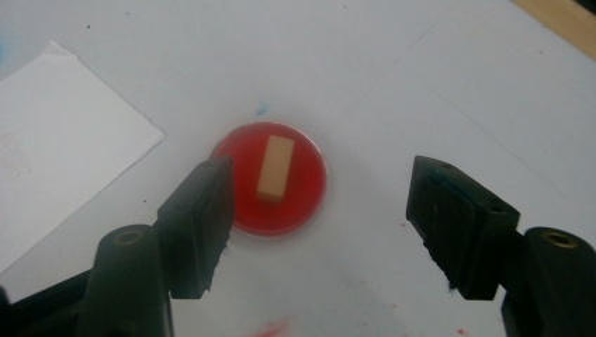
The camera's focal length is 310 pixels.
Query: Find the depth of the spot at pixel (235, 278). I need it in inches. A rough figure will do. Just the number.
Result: 7
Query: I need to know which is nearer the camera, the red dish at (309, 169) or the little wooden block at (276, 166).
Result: little wooden block
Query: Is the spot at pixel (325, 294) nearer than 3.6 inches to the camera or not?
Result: No.
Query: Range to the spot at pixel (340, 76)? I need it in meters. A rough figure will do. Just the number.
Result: 0.25
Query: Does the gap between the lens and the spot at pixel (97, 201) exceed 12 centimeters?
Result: Yes.
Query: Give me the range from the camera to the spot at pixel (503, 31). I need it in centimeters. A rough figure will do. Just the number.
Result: 29
